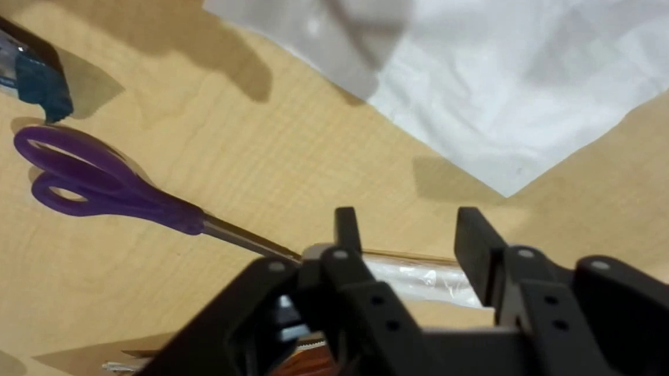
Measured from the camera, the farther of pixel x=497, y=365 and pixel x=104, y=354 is pixel x=104, y=354.
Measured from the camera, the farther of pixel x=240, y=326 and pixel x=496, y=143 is pixel x=496, y=143.
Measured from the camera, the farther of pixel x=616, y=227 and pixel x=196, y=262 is pixel x=196, y=262.
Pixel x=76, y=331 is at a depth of 42 cm.
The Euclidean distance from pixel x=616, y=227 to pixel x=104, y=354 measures 49 cm.
